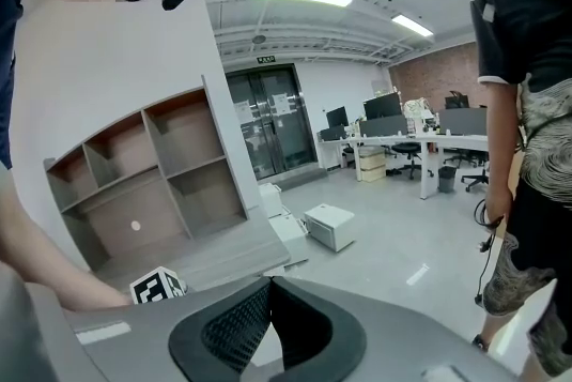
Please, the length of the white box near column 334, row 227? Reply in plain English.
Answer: Around 0.49 m, longest side.
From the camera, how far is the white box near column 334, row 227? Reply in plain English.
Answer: It's about 1.21 m away.
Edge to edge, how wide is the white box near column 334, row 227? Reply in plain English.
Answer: Looks like 0.35 m.
